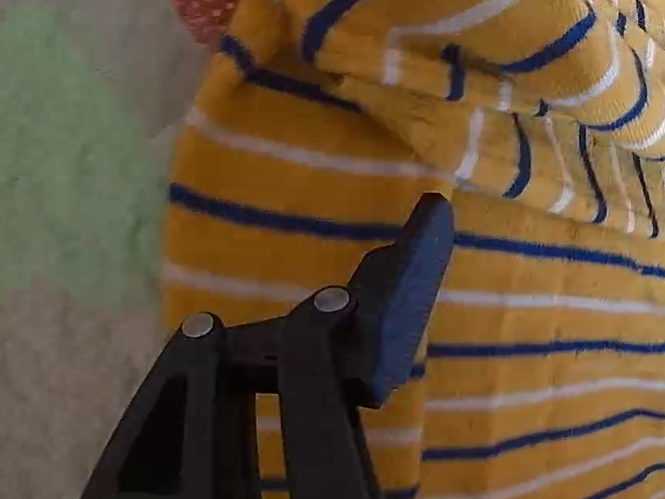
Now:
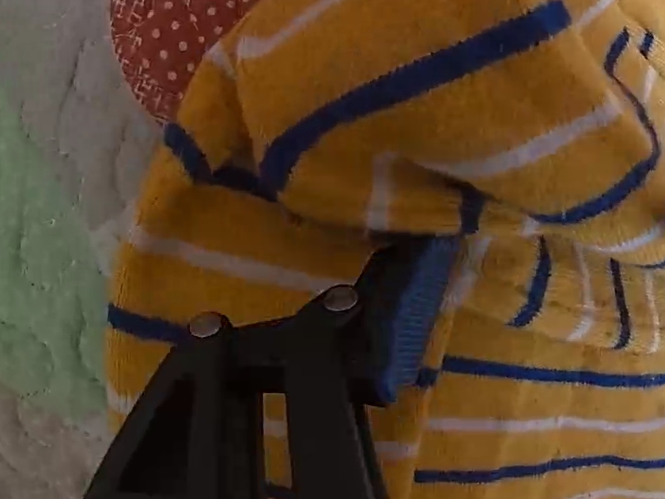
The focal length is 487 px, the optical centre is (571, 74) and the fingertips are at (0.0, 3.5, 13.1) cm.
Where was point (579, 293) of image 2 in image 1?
[557, 164]
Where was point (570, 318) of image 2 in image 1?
[553, 188]
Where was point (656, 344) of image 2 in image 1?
[632, 225]
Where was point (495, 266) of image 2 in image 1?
[488, 142]
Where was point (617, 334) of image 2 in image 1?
[595, 208]
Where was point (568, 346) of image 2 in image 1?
[554, 221]
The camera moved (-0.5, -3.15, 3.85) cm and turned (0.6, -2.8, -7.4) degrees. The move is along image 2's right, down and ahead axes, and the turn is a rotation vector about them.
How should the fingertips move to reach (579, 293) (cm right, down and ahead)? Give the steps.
In image 1: (557, 164)
Lens distortion: too large to triangulate
Depth by eye ≈ 14.3 cm
Right of the camera ≈ 0.3 cm
Down from the camera ≈ 6.9 cm
Offset = (right, down, depth) − fingertips = (0.3, 6.9, 14.3) − (0.0, 3.5, 13.1) = (0.3, 3.4, 1.2) cm
Would closing now pinch that exact spot? no
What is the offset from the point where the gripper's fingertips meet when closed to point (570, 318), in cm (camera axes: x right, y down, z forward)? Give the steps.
In image 1: (553, 188)
Lens distortion: too large to triangulate
Depth by eye ≈ 13.8 cm
Right of the camera ≈ 0.0 cm
Down from the camera ≈ 7.6 cm
Offset = (right, down, depth) − fingertips = (0.0, 7.6, 13.8) − (0.0, 3.5, 13.1) = (0.0, 4.1, 0.7) cm
Would closing now pinch that exact spot? no
